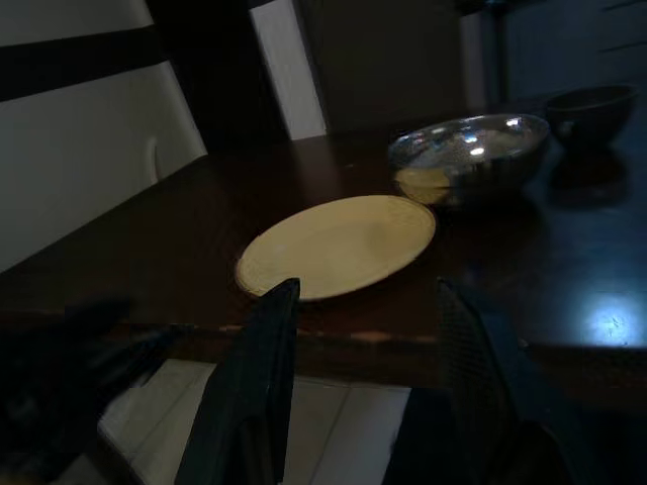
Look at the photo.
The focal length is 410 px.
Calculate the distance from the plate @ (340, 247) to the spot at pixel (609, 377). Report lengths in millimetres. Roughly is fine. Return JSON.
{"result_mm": 242}
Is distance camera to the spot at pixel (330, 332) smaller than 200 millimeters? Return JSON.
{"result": false}
